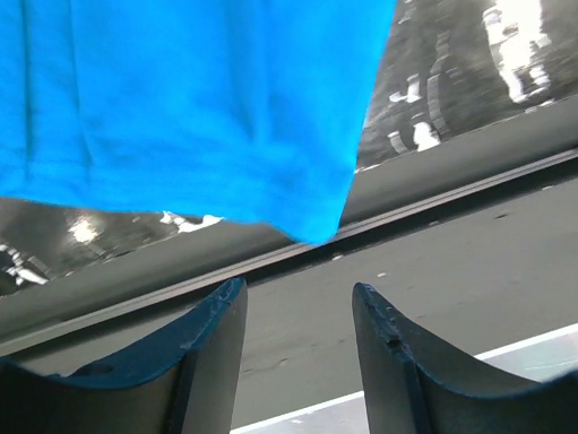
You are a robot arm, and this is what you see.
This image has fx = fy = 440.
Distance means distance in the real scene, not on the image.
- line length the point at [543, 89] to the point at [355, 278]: 12 centimetres
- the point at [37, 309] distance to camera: 23 centimetres
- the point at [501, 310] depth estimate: 26 centimetres
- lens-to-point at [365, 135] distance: 19 centimetres
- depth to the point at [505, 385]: 6 centimetres
